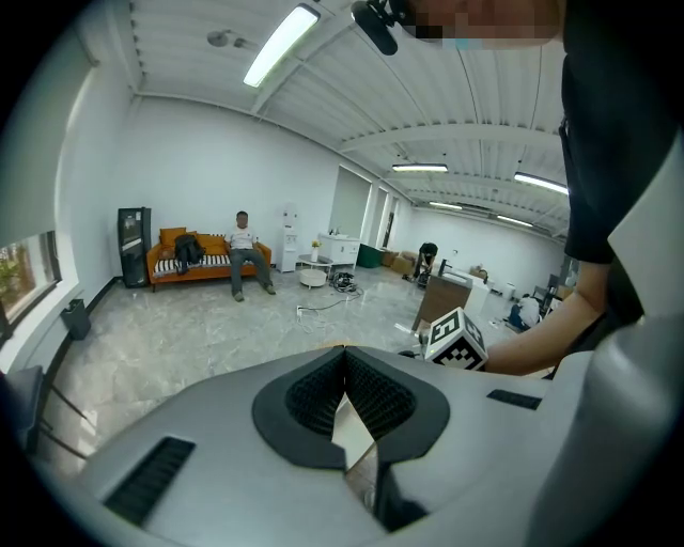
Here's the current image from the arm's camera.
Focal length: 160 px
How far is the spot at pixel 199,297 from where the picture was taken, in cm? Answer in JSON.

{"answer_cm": 164.5}

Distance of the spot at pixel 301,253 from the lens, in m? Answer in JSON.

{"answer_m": 3.644}

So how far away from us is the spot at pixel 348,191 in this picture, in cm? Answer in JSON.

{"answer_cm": 401.0}

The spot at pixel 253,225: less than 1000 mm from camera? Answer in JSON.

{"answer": false}

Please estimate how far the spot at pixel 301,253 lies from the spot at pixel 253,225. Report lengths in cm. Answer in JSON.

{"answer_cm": 124.3}

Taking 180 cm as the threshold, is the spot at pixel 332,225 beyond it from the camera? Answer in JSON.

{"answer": true}

